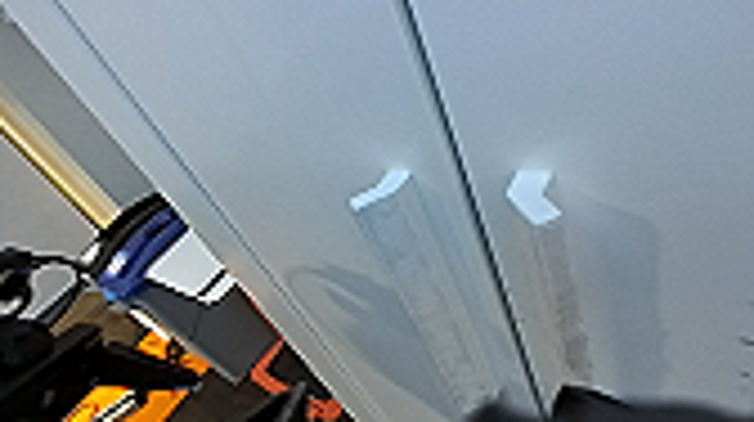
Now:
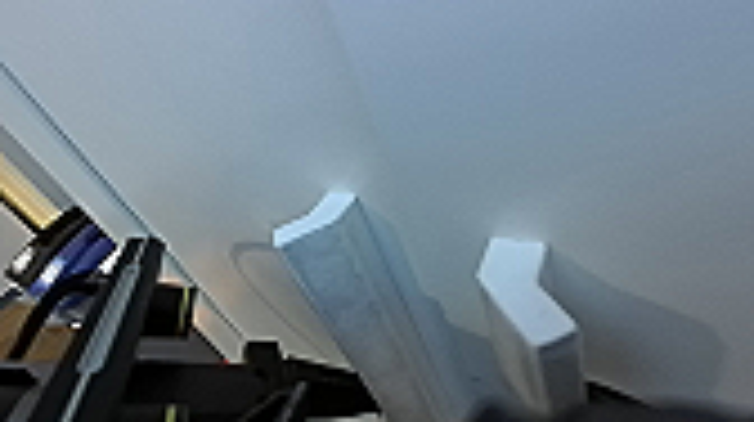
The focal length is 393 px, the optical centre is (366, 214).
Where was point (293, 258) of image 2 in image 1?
[367, 218]
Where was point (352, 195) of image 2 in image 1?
[406, 172]
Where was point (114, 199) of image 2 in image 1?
[194, 192]
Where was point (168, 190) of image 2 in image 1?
[247, 182]
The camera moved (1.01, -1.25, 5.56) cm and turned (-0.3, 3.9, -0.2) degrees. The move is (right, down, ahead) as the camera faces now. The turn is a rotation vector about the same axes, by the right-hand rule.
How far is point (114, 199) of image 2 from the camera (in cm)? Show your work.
Match in image 1: (194, 192)
Lens distortion: small
Corrected for the turn = (194, 192) rotated by (0.3, -3.9, 0.2) degrees = (161, 189)
Parallax in x = 161 - 114 = 47 px
Pixels from centre = 161 - 366 = -205 px
Depth = (focal length * move right - pixels from centre * move ahead) / parallax = (393 * 1.01 - (-205) * 5.56) / 47 = (396.93 - (-1139.8)) / 47 = 1536.73 / 47 = 32.7 cm
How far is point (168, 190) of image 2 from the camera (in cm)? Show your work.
Match in image 1: (247, 182)
Lens distortion: small
Corrected for the turn = (247, 182) rotated by (0.3, -3.9, 0.2) degrees = (217, 179)
Parallax in x = 217 - 168 = 49 px
Pixels from centre = 217 - 366 = -149 px
Depth = (focal length * move right - pixels from centre * move ahead) / parallax = (393 * 1.01 - (-149) * 5.56) / 49 = (396.93 - (-828.44)) / 49 = 1225.37 / 49 = 25.0 cm
